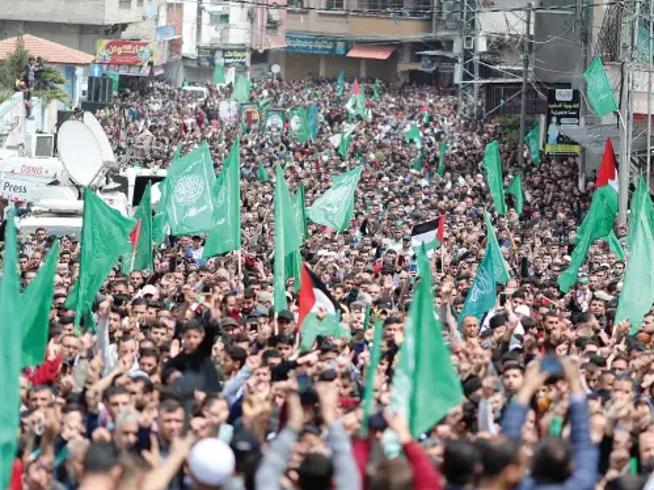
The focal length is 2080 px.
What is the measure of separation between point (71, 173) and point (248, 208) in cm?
452

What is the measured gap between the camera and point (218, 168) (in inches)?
1864

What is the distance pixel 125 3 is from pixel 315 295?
6212 centimetres

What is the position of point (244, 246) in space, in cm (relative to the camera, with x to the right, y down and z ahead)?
(-109, 3, 2741)

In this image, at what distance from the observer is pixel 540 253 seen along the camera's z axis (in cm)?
2673

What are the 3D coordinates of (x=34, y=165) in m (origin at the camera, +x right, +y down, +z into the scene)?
(-4.48, -1.22, 31.97)

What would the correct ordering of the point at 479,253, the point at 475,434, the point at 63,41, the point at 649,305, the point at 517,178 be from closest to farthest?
the point at 475,434 → the point at 649,305 → the point at 479,253 → the point at 517,178 → the point at 63,41

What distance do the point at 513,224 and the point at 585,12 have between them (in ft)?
77.0

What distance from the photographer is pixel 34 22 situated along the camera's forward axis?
72026mm

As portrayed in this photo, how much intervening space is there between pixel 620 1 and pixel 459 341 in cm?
2494

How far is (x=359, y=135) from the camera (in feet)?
197

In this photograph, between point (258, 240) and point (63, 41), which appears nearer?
point (258, 240)

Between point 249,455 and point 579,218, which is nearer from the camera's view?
point 249,455

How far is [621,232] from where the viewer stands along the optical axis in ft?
99.5

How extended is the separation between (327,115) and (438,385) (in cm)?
6129

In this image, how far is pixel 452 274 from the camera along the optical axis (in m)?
21.9

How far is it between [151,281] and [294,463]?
11479 mm

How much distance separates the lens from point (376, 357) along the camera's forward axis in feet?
30.2

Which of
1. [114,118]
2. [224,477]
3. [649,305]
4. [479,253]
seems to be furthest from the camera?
[114,118]

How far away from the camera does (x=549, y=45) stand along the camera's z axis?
63513 millimetres

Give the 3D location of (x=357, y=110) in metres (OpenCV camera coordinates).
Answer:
(1.00, -4.44, 68.75)

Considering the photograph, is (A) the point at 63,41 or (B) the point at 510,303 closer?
(B) the point at 510,303

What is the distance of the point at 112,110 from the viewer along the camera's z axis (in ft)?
202
